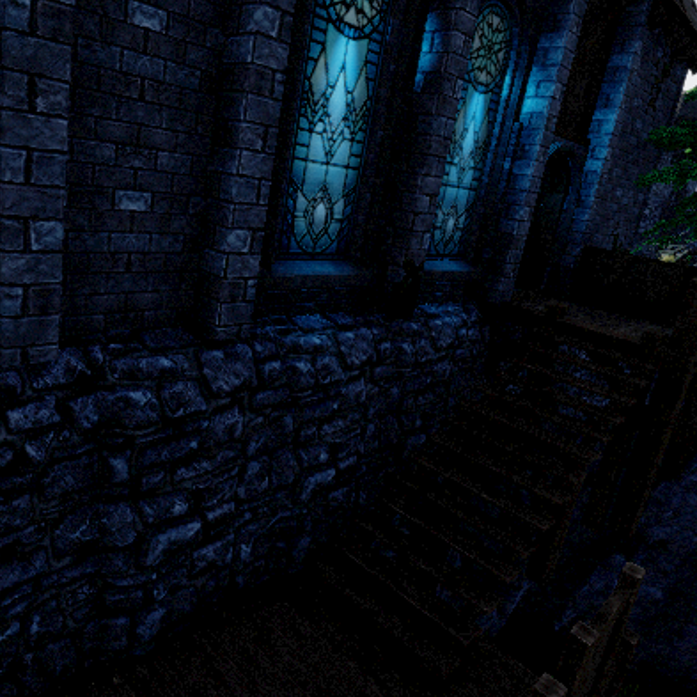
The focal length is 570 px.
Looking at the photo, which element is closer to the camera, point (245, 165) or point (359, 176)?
point (245, 165)

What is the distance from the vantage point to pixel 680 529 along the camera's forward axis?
11573mm

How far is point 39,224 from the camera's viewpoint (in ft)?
12.8

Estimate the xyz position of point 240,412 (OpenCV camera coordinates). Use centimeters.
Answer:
(-115, 65, 584)

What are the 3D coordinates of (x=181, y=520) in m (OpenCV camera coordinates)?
(-1.67, 1.69, 5.55)

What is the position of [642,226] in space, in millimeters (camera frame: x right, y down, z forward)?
(19183, -8199, 39269)

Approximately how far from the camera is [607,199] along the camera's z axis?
13650 millimetres

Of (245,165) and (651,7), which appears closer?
(245,165)

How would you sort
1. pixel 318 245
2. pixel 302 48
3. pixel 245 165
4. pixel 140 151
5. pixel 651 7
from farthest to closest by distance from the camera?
pixel 651 7 > pixel 318 245 > pixel 302 48 > pixel 245 165 > pixel 140 151

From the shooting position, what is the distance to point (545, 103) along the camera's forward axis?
917cm

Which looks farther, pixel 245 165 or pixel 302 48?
pixel 302 48

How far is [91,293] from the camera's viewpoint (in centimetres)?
482

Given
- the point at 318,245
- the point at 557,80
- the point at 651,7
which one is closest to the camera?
the point at 318,245

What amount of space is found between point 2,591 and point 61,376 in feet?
5.70

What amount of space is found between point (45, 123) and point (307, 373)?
372cm

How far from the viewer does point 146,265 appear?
5143 millimetres

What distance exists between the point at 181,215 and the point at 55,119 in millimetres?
1611

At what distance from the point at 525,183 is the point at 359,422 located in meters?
5.01

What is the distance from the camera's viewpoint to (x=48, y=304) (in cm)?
414

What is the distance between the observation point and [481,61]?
8.25m

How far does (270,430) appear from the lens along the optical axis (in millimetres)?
6288

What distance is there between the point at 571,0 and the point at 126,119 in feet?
24.6

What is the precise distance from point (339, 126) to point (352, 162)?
490mm
